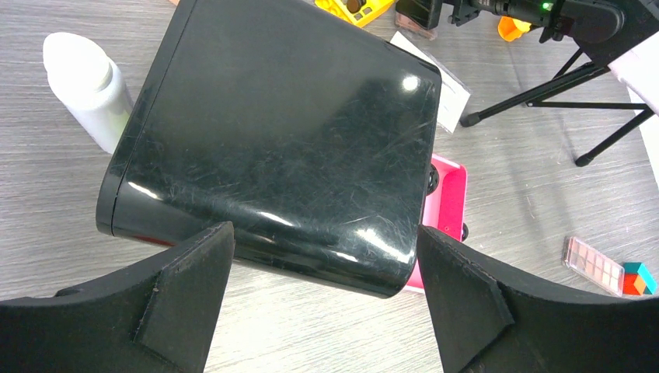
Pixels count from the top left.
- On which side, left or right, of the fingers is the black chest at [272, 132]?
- Left.
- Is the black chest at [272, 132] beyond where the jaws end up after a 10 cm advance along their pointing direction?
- No.
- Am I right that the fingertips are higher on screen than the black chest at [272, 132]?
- No.
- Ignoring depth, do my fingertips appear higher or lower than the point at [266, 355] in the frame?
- Higher.
